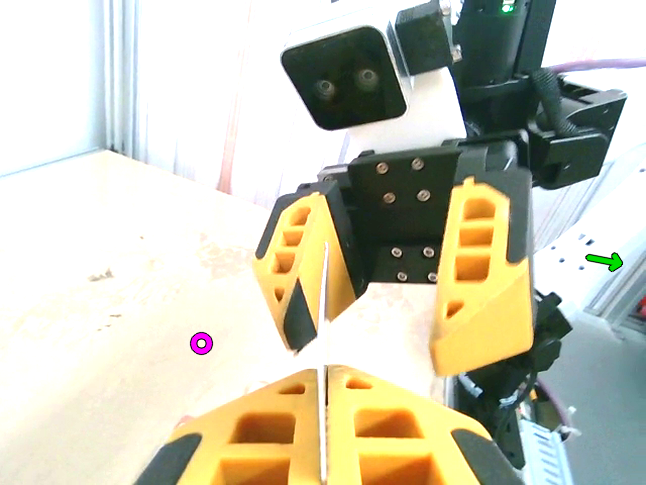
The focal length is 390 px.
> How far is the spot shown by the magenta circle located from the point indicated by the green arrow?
436 millimetres
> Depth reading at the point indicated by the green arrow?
381 millimetres
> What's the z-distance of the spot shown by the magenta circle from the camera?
431 millimetres
